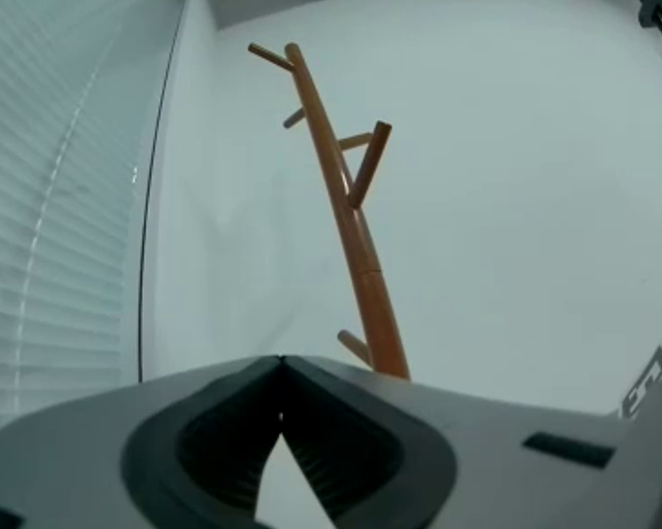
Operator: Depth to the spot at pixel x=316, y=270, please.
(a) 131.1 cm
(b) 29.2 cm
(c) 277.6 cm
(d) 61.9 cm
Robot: (d) 61.9 cm
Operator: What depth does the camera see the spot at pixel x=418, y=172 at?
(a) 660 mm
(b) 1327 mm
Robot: (a) 660 mm
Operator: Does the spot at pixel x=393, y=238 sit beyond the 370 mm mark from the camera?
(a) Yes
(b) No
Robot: (a) Yes
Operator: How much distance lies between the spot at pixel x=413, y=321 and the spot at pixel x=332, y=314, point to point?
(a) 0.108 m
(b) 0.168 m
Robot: (b) 0.168 m
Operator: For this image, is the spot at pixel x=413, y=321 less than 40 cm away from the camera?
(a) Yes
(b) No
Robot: (b) No
